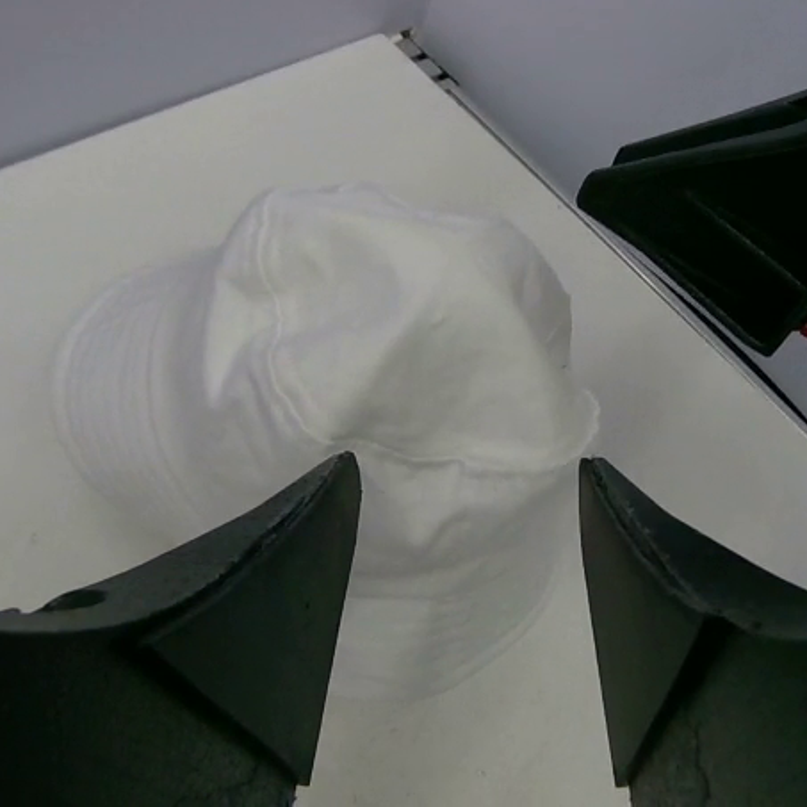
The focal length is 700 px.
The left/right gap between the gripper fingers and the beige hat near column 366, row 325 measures 3cm left.
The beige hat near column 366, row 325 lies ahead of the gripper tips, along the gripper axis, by 7cm.
